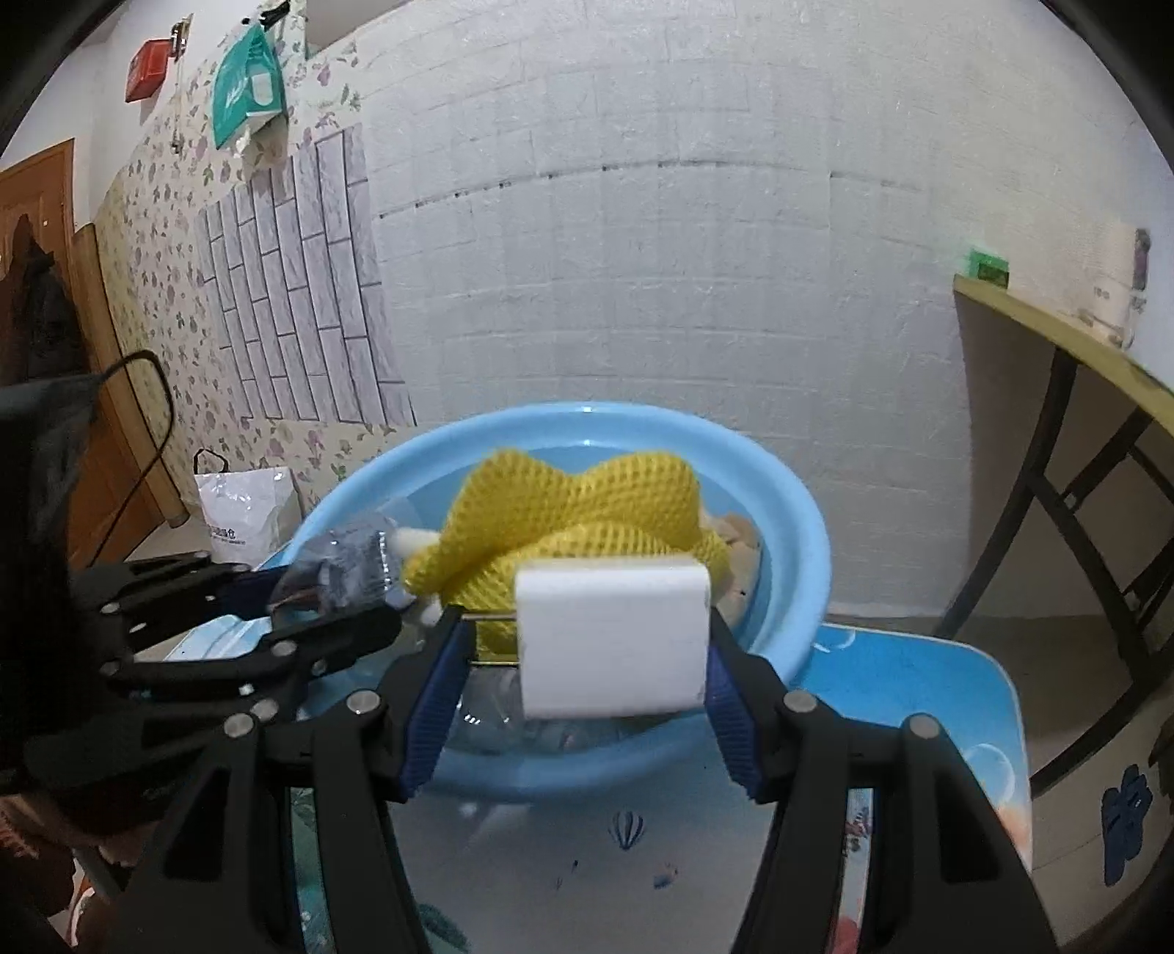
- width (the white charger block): 4.5 cm
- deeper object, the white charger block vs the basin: The basin
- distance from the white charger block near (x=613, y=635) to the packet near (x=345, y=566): 10.8 cm
